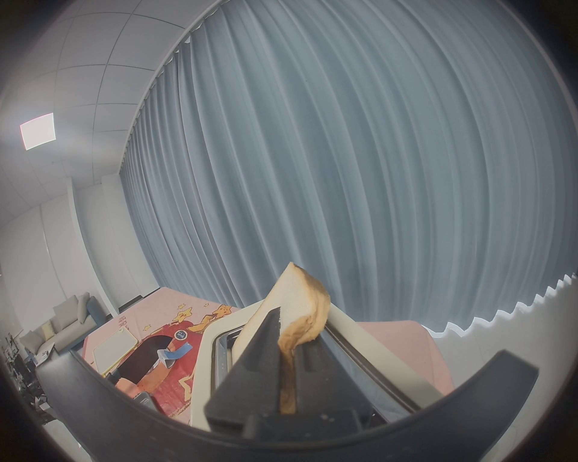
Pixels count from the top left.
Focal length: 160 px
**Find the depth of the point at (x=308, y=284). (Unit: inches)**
3.3 inches

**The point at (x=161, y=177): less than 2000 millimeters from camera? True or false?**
true

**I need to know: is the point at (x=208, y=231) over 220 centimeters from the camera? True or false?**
false

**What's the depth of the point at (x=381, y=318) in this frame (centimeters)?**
78.4 centimeters

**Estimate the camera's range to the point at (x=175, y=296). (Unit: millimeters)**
602 millimeters

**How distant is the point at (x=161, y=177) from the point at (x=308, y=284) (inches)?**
74.1 inches

